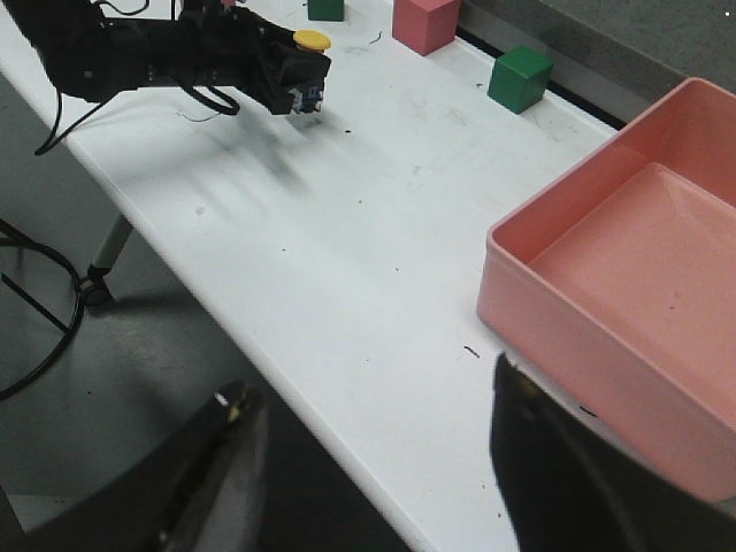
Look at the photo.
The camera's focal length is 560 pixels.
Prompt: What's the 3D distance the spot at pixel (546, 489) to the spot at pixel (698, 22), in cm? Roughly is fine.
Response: Approx. 69 centimetres.

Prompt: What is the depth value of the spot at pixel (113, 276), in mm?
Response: Approx. 1386 millimetres.

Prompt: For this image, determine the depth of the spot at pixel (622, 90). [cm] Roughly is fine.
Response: Approx. 62 centimetres.

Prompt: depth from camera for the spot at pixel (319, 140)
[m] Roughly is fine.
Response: Approx. 0.62 metres.

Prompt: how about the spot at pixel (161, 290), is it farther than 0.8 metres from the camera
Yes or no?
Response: Yes.

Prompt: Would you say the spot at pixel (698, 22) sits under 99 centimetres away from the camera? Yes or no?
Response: Yes.

